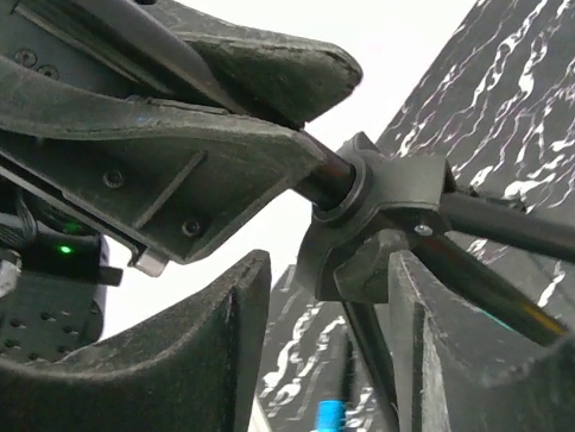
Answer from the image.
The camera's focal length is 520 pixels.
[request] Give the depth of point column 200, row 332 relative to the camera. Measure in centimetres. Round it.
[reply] Close to 9 centimetres.
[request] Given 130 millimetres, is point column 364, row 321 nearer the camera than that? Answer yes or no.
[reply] No
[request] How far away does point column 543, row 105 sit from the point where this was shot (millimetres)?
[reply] I'd say 487 millimetres.
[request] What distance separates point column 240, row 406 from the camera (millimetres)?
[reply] The camera is 114 millimetres from point column 240, row 406.
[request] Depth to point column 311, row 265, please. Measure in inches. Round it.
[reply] About 7 inches from the camera.
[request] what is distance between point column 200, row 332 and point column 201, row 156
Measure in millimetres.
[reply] It's about 73 millimetres.
